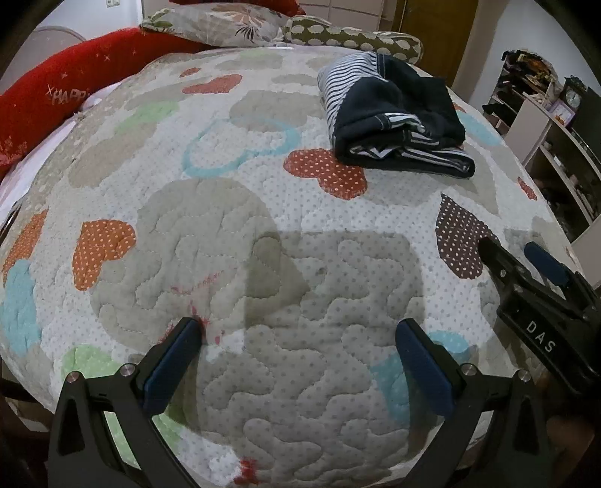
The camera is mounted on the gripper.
does the camera sit more than 20 centimetres from pixel [420, 280]
Return a boolean.
Answer: false
What's the depth to pixel [437, 270] in cm? Round it. Spell it out.
Answer: twelve centimetres
Calculate the distance from pixel [361, 288] to pixel [215, 189]. In cm, please. Round it. Spell it out.
Answer: eleven centimetres
Estimate the true distance between pixel [302, 372] and pixel [331, 442]. In cm, please. Round it. Spell it out.
Answer: four centimetres
